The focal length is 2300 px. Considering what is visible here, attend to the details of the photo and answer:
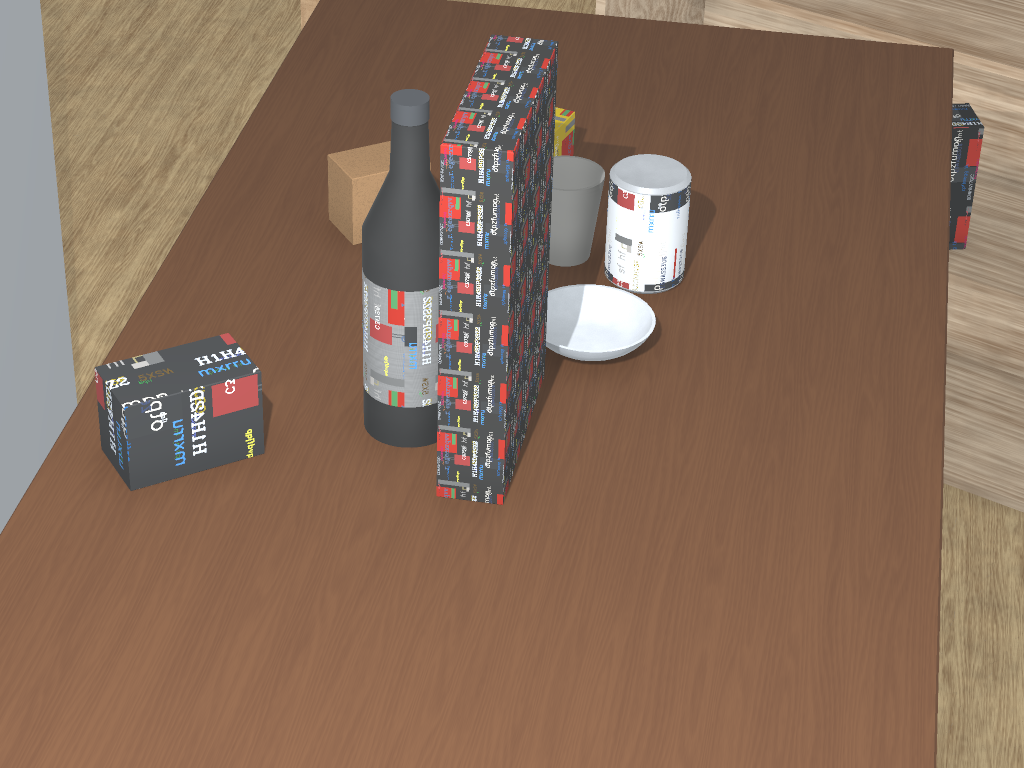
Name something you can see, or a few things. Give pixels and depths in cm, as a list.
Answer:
- bowl (596, 322): 206.0 cm

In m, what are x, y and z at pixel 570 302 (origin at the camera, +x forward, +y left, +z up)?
(2.066, -0.053, 0.073)

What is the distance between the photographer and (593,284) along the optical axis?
2.123 meters

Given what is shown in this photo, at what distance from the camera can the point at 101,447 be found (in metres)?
1.878

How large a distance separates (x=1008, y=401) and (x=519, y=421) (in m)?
1.736

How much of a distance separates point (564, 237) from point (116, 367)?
48.3cm

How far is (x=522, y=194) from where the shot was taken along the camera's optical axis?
172.7 cm

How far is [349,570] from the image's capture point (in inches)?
69.11

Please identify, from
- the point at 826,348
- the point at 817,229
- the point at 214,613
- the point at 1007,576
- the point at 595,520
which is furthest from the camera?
the point at 1007,576

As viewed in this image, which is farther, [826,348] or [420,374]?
[826,348]

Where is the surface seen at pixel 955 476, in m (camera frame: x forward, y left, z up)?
(3.272, -0.632, -0.132)

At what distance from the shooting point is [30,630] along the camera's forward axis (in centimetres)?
168.6

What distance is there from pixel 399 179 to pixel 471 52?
78.0cm

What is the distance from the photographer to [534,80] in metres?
1.758

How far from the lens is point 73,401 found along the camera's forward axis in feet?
10.031

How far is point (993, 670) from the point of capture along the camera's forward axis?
2.941 m

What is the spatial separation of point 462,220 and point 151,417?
0.308 metres

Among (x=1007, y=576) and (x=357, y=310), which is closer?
(x=357, y=310)
